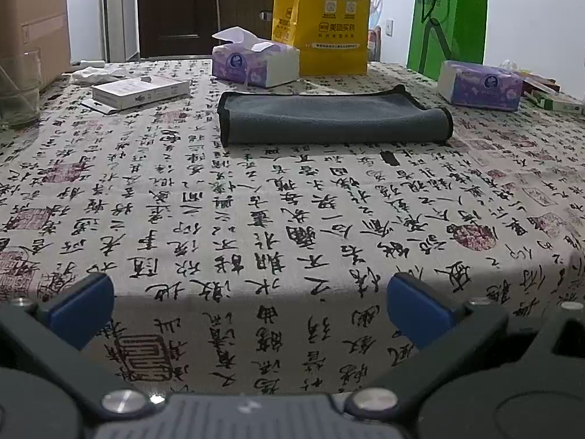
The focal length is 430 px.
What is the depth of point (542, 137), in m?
0.55
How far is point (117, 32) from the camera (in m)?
4.16
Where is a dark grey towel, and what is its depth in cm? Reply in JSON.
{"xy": [334, 124], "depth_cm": 49.3}
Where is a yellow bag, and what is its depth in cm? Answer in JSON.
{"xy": [331, 0], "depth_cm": 75.3}
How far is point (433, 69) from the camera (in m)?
0.86
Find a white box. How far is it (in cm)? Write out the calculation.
Position in the image: (139, 89)
Edges: (95, 100), (189, 81)
Apparent span = √((189 - 95)² + (100 - 81)²) = 96 px
Actual span ≈ 15.6 cm
Depth = focal length · actual span / apparent span = 430 · 15.6 / 96 = 69.9 cm
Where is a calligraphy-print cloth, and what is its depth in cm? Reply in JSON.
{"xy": [254, 213], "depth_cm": 35.9}
